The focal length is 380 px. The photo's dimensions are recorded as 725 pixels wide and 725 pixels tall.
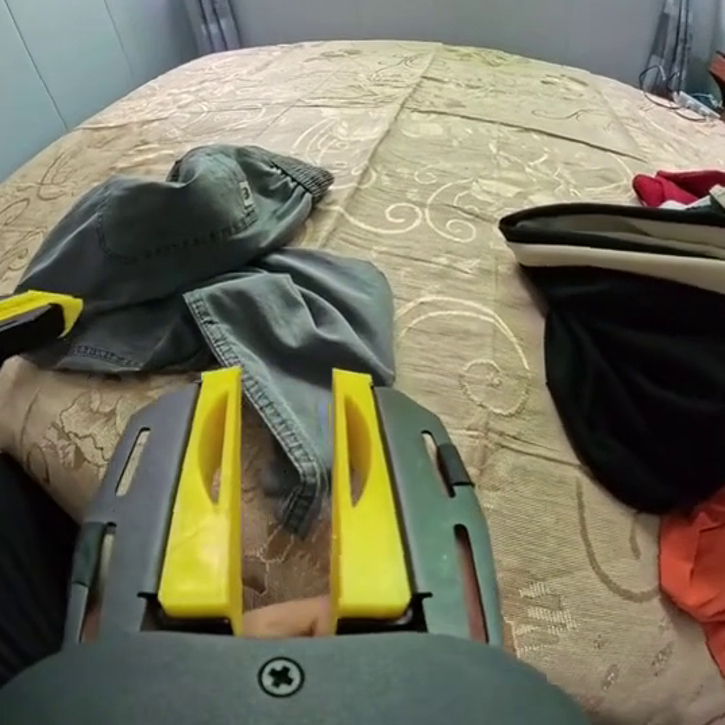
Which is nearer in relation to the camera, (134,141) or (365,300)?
(365,300)

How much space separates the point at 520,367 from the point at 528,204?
1.137 feet

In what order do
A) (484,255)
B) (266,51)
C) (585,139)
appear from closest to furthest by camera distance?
(484,255) → (585,139) → (266,51)

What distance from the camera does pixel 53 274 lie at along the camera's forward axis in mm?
388

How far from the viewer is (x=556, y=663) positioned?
9.27 inches

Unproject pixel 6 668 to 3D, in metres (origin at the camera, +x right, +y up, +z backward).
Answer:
(-0.361, -0.325, -0.190)

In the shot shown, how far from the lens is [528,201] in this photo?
0.602m

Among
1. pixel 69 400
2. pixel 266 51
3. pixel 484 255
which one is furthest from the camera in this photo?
pixel 266 51

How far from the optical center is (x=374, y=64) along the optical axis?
113.9 cm

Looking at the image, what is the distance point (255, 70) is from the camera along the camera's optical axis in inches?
47.13

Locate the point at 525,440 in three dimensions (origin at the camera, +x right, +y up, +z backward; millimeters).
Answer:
(166, -74, -361)

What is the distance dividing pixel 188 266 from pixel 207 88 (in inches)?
45.60

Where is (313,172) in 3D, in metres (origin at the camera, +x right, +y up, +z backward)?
(-0.068, 0.305, -0.565)

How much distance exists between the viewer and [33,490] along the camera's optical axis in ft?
1.165

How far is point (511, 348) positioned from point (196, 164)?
1.471ft

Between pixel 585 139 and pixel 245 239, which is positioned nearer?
pixel 245 239

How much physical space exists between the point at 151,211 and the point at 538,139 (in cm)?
81.8

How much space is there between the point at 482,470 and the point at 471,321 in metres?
0.182

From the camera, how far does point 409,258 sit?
0.516 meters

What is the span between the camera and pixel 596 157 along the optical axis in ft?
2.361

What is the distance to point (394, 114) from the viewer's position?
0.811m

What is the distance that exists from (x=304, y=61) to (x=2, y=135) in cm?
160.4

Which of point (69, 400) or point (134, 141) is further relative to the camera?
point (134, 141)
